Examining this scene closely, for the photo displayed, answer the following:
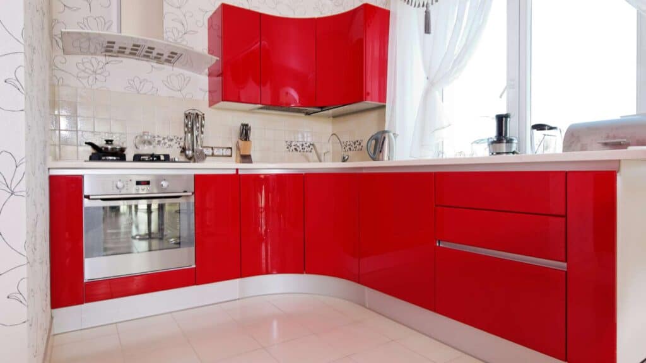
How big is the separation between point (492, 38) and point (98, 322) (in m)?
2.74

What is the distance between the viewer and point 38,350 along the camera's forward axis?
4.20 ft

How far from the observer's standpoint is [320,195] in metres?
2.49

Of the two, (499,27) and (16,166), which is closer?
(16,166)

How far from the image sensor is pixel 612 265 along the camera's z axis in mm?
1188

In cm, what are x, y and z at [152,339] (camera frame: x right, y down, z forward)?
(-82, 76, 186)

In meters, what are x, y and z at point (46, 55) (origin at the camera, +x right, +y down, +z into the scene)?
(-1.35, -0.62, 1.88)

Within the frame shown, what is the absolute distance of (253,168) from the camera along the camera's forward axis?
244cm

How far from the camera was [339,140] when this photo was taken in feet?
10.9

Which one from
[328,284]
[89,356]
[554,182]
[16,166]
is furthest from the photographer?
[328,284]

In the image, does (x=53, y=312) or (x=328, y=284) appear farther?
(x=328, y=284)

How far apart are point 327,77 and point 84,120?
1.68 meters

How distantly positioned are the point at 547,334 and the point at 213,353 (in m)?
1.33

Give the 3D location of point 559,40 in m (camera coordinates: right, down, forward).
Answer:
(1.24, -0.74, 2.03)

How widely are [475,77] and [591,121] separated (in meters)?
1.04

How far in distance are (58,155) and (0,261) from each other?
1624mm

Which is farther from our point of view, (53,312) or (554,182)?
(53,312)

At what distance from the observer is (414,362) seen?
1613mm

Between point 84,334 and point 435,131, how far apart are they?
220 cm

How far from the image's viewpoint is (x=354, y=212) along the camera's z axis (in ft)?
7.70

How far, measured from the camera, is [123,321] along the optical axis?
209cm

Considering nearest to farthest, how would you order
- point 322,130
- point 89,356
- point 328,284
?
point 89,356 < point 328,284 < point 322,130

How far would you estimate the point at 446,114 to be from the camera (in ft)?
7.76
